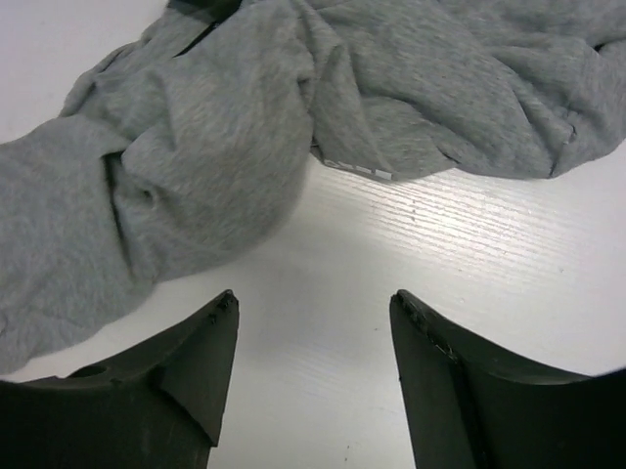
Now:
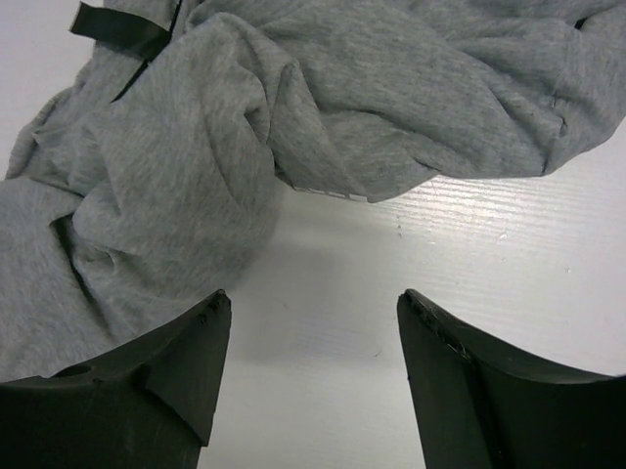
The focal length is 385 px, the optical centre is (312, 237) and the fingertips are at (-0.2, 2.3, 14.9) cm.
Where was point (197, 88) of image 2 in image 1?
[259, 50]
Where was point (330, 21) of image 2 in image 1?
[381, 12]
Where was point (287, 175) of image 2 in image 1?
[320, 147]
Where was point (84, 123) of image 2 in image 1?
[151, 69]
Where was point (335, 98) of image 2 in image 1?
[375, 82]
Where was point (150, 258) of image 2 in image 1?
[188, 200]
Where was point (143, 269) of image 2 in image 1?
[178, 211]
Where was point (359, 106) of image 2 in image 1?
[395, 91]
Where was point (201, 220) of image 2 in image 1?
[242, 169]
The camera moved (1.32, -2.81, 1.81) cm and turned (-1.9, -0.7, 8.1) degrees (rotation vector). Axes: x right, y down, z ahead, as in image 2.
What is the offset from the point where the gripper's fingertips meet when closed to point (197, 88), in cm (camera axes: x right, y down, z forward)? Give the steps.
Match in image 1: (259, 50)
Lens distortion: small
With the camera's turn undone = (259, 50) rotated by (1.9, 0.7, -8.1) degrees = (236, 44)
Disparity in y = 44 - 88 = -44 px
Pixels from centre = 44 - 237 = -193 px
Depth = (focal length * move down - pixels from centre * move ahead) / disparity = (385 * (-2.81) - (-193) * 1.81) / (-44) = (-1081.85 - (-349.33)) / (-44) = -732.52 / (-44) = 16.6 cm
Right of the camera = (x - centre x) * depth / focal length = (197 - 312) * 16.6 / 385 = -5.0 cm
Down from the camera = (y - centre y) * depth / focal length = (88 - 237) * 16.6 / 385 = -6.4 cm
Offset = (right, down, depth) - fingertips = (-5.0, -6.4, 16.6) - (-0.2, 2.3, 14.9) = (-4.8, -8.7, 1.7) cm
If I closed now, would that point be between the fingertips? no
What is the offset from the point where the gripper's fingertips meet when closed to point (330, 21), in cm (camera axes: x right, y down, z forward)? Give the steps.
Match in image 1: (381, 12)
Lens distortion: small
With the camera's turn undone = (381, 12) rotated by (1.9, 0.7, -8.1) degrees = (353, -14)
Disparity in y = -14 - 21 = -35 px
Pixels from centre = -14 - 237 = -251 px
Depth = (focal length * move down - pixels from centre * move ahead) / disparity = (385 * (-2.81) - (-251) * 1.81) / (-35) = (-1081.85 - (-454.31)) / (-35) = -627.54 / (-35) = 17.9 cm
Right of the camera ~ 0.9 cm
Down from the camera ~ -10.2 cm
Offset = (right, down, depth) - fingertips = (0.9, -10.2, 17.9) - (-0.2, 2.3, 14.9) = (1.1, -12.5, 3.0) cm
If I closed now, would that point be between the fingertips? no
